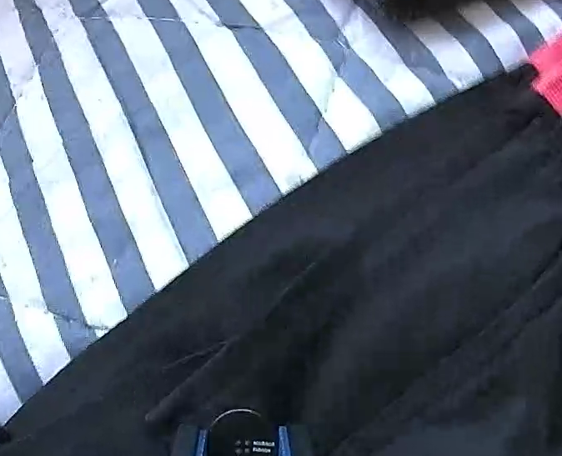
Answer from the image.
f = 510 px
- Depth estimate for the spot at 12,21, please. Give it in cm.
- ~18 centimetres.
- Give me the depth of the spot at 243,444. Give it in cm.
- ~11 centimetres.
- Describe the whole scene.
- A large piece of black fabric, possibly clothing, lies over a quilted cloth with grey and white stripes. Something bright pinkish-red with a ribbed look shows at the right edge, and a dark device with blue edges pokes in at the bottom.
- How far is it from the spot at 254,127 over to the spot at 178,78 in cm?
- ~3 centimetres.
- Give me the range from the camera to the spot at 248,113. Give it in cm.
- ~16 centimetres.
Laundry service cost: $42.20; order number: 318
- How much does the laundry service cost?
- $42.20
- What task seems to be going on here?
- It may involve handling the black cloth on the striped fabric, but the exact task isn't clear.
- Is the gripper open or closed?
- Can't tell from this view
